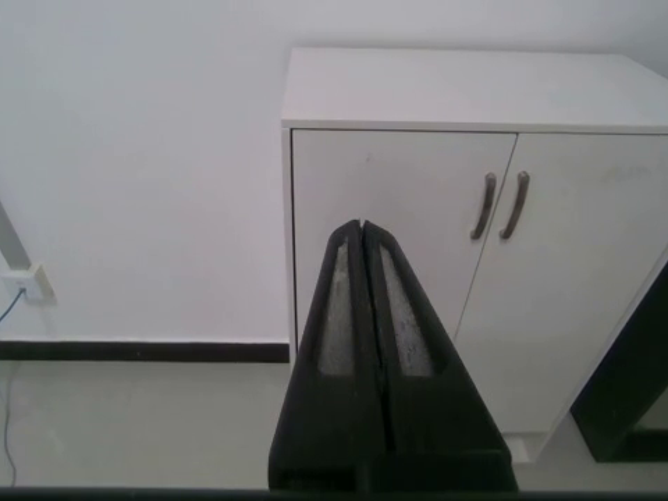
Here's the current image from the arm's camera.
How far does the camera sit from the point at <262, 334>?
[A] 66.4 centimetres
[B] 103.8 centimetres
[B]
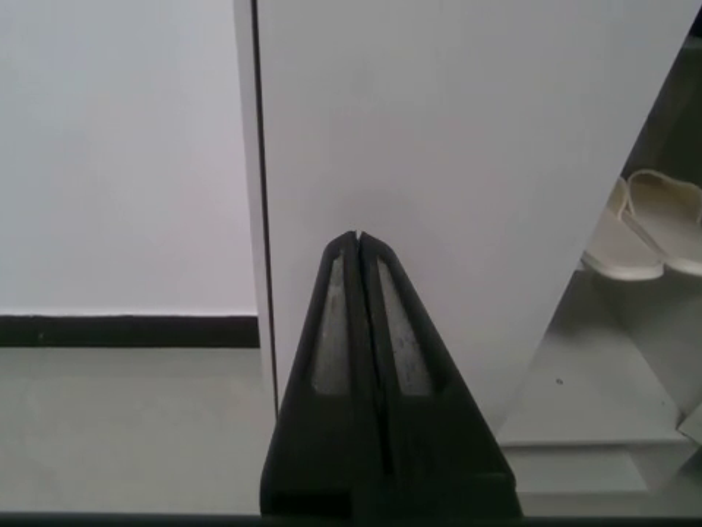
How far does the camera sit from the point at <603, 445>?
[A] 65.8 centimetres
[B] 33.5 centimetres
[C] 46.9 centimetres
[A]
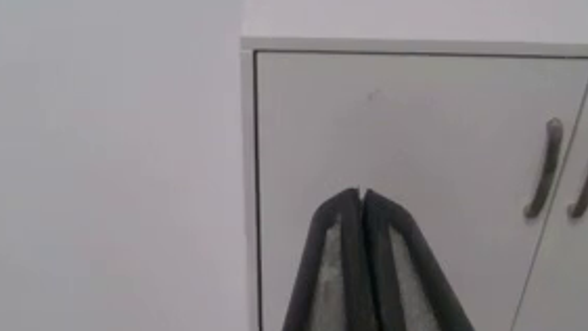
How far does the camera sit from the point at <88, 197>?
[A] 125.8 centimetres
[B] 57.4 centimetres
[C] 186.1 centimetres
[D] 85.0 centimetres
[D]
